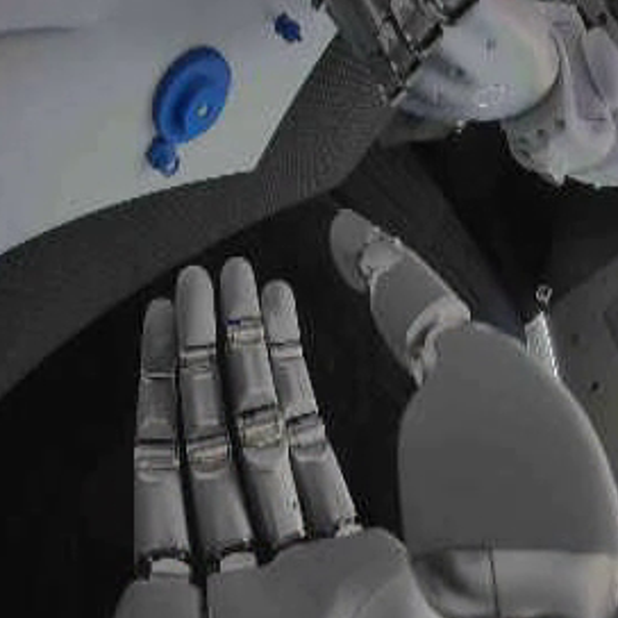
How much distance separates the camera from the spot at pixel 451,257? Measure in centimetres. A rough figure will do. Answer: Around 198cm.
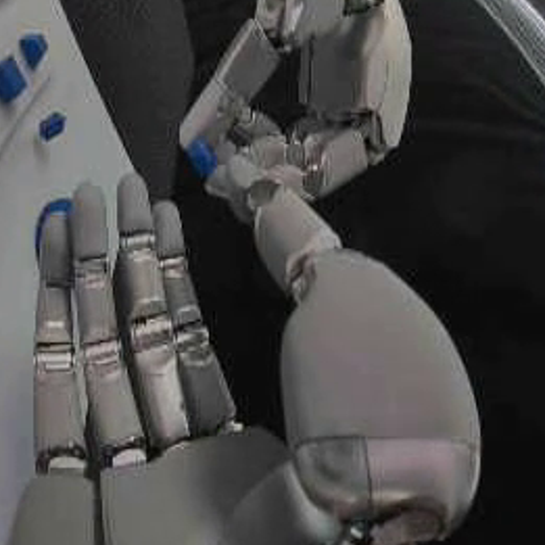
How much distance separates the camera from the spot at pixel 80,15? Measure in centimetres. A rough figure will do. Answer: Around 20cm.
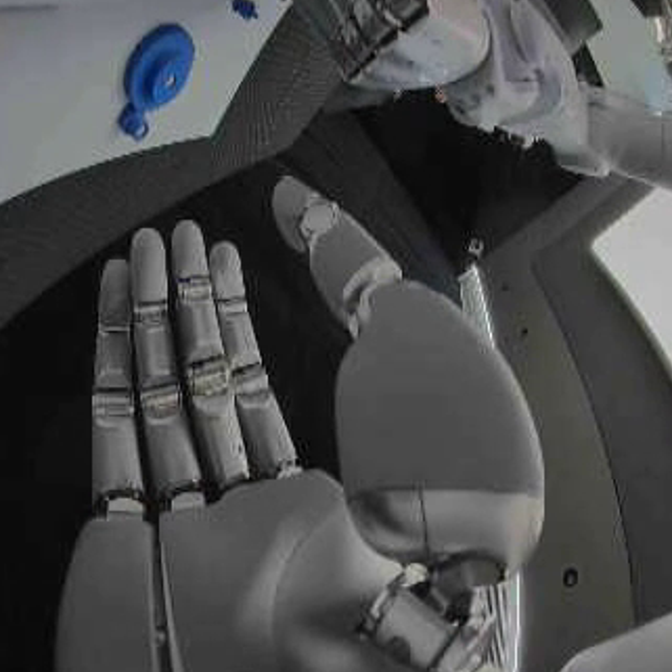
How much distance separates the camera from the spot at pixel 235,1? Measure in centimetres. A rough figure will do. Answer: Around 15cm.
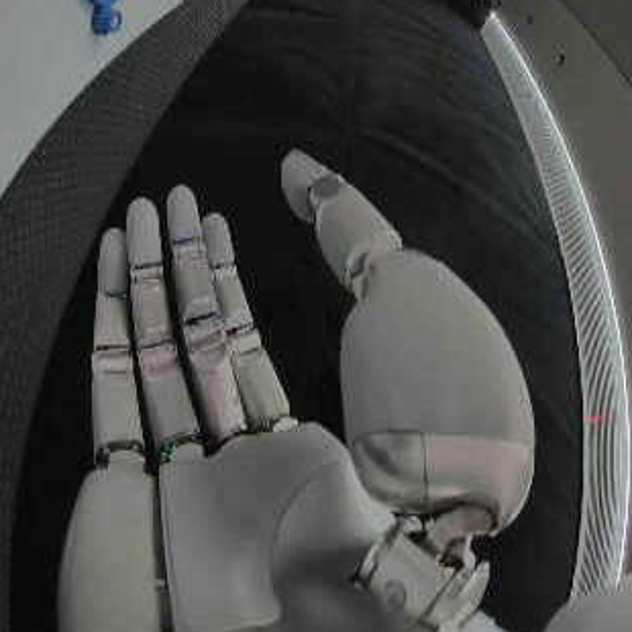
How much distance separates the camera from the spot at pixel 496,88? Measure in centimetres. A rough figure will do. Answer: Around 157cm.
